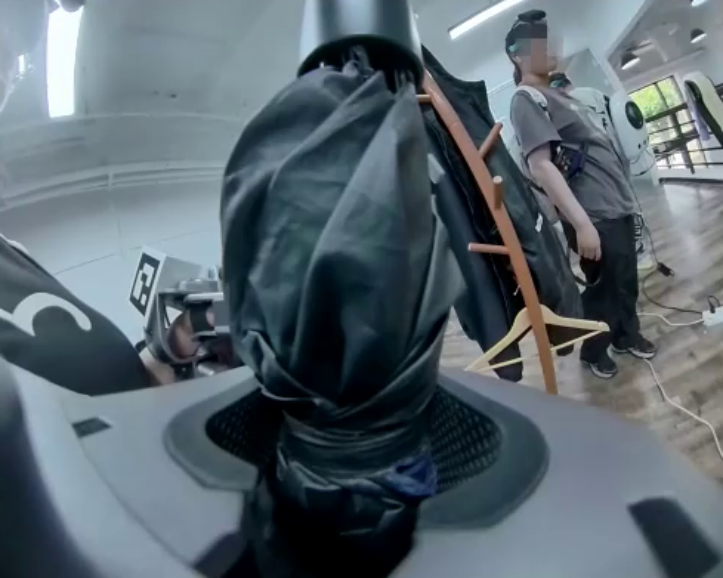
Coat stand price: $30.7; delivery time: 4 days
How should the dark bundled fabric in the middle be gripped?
Gently but firmly, without tearing it
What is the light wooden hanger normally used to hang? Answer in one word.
Clothes
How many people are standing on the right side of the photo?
Just one
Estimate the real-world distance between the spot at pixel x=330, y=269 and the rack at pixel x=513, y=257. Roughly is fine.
Close to 20 inches.
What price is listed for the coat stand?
$30.7
